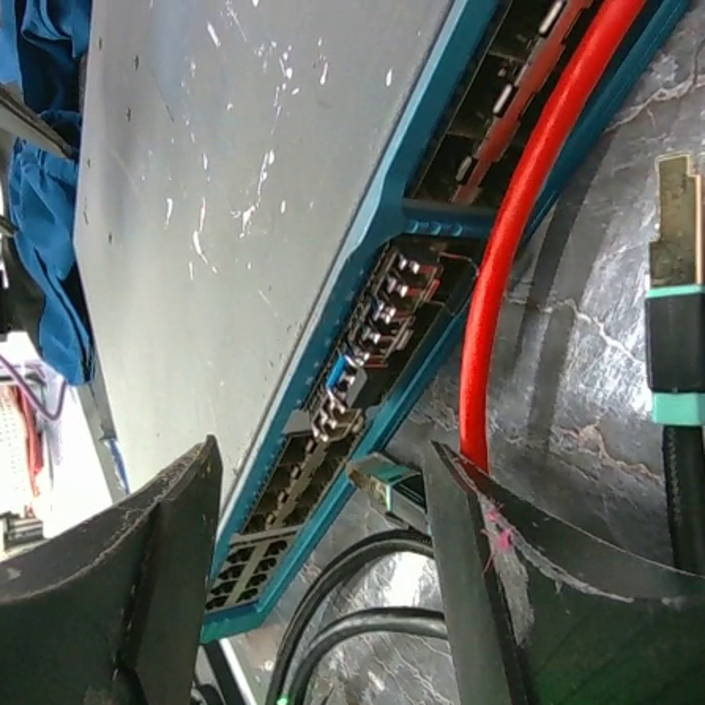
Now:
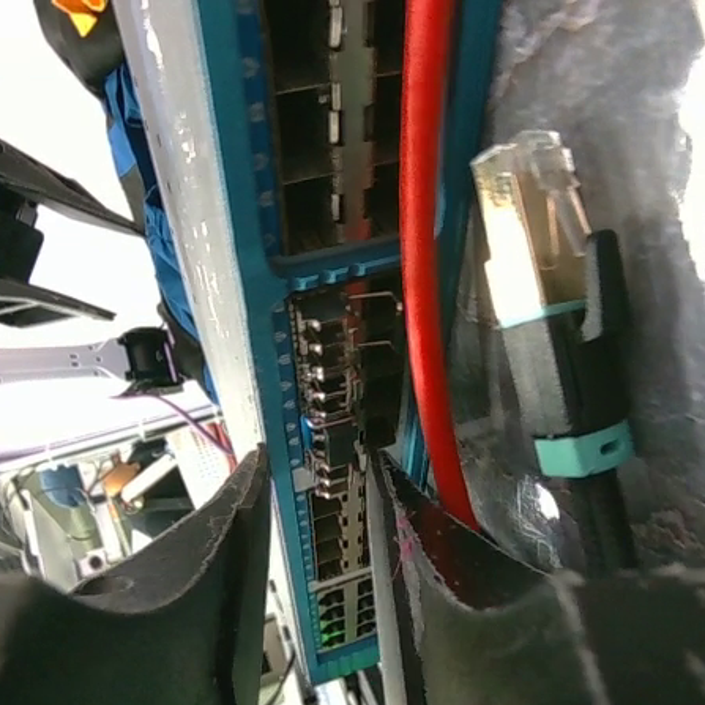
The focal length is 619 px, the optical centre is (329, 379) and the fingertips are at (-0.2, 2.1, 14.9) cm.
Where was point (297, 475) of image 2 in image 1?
[292, 416]
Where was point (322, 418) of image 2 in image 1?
[363, 359]
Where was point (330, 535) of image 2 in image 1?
[276, 486]
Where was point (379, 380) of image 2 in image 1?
[415, 338]
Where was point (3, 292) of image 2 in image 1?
out of view
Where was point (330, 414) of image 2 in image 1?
[371, 356]
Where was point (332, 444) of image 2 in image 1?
[364, 385]
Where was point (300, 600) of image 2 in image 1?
[218, 550]
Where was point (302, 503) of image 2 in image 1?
[277, 447]
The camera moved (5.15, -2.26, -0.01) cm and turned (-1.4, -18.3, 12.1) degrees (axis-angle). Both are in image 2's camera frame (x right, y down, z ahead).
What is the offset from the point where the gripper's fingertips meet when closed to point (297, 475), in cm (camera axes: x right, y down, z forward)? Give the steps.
In image 1: (292, 416)
Lens distortion: small
Without the rotation = (292, 416) rotated by (1.4, 18.3, -12.1) degrees = (499, 388)
Parallax in x = 499 - 297 = 202 px
Pixels from centre = 499 - 329 = 170 px
Depth = (focal length · move right - pixels from centre · move ahead) / parallax = (619 · 5.15 - 170 · (-0.01)) / 202 = (3187.85 - (-1.7)) / 202 = 3189.55 / 202 = 15.8 cm
Right of the camera = (x - centre x) · depth / focal length = (297 - 329) · 15.8 / 619 = -0.8 cm
Down from the camera = (y - centre y) · depth / focal length = (475 - 379) · 15.8 / 619 = 2.5 cm
Offset = (right, down, depth) - fingertips = (-0.8, 2.5, 15.8) - (-0.2, 2.1, 14.9) = (-0.6, 0.4, 0.9) cm
If I closed now, would that point be between the fingertips? yes
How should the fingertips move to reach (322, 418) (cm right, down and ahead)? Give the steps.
In image 1: (363, 359)
Lens distortion: small
Without the rotation = (363, 359) rotated by (1.4, 18.3, -12.1) degrees = (564, 313)
Parallax in x = 564 - 322 = 242 px
Pixels from centre = 564 - 329 = 235 px
Depth = (focal length · move right - pixels from centre · move ahead) / parallax = (619 · 5.15 - 235 · (-0.01)) / 242 = (3187.85 - (-2.35)) / 242 = 3190.2 / 242 = 13.2 cm
Right of the camera = (x - centre x) · depth / focal length = (322 - 329) · 13.2 / 619 = -0.1 cm
Down from the camera = (y - centre y) · depth / focal length = (418 - 379) · 13.2 / 619 = 0.8 cm
Offset = (right, down, depth) - fingertips = (-0.1, 0.8, 13.2) - (-0.2, 2.1, 14.9) = (0.1, -1.3, -1.7) cm
If I closed now, would that point be between the fingertips? no
